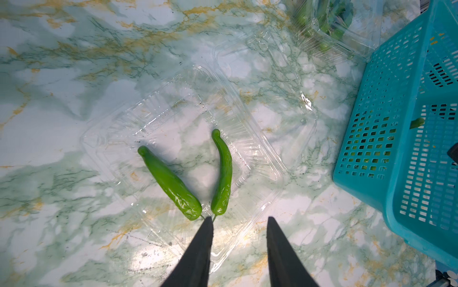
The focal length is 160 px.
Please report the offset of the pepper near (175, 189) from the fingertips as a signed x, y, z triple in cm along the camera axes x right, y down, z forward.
[-6.9, 0.7, 8.6]
